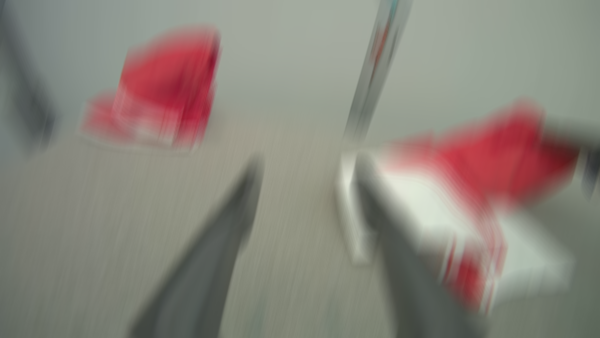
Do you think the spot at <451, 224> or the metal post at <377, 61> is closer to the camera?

The spot at <451, 224>

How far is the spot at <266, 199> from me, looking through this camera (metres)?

0.231 m

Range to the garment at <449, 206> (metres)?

0.187 m

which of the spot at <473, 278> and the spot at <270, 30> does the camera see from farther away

The spot at <270, 30>

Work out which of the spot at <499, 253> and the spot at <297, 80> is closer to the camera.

The spot at <499, 253>

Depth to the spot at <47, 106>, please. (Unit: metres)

0.679 m

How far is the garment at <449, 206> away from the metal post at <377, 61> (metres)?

0.553 m

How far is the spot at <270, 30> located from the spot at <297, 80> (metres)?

0.144 m

